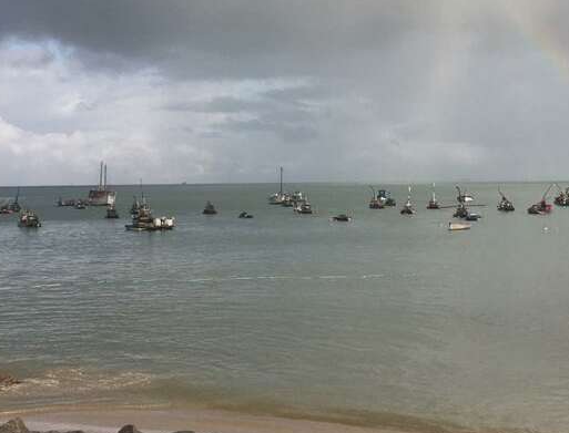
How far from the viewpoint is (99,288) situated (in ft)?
175

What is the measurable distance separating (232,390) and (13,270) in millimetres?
45954

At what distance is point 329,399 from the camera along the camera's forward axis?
904 inches

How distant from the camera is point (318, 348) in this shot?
30789 mm

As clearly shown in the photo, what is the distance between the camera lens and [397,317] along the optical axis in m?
38.5

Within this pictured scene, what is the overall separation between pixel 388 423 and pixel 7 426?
972 cm

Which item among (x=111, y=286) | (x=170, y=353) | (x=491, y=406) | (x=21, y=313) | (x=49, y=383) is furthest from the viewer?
(x=111, y=286)

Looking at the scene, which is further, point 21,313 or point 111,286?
point 111,286

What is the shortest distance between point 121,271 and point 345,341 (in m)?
36.0

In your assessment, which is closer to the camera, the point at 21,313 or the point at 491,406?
the point at 491,406

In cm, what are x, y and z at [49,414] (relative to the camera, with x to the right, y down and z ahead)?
(-617, 523, 2122)

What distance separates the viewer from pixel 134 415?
21314 millimetres

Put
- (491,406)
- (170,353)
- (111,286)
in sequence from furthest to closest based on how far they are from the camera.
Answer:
1. (111,286)
2. (170,353)
3. (491,406)

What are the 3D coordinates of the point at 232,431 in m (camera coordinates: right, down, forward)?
(-1.25, 5.39, 19.64)

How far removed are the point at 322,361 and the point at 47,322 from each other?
16.5 meters

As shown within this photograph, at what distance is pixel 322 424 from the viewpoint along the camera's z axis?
2039 centimetres

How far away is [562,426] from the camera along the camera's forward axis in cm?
1915

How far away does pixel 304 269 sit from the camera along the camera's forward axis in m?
63.4

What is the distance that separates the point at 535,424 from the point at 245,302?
26.8 metres

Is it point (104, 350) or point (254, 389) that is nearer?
point (254, 389)

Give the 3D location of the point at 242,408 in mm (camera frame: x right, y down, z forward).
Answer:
(-1160, 5531, 22525)

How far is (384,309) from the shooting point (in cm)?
4125

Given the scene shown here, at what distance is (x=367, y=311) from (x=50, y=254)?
50.4 metres
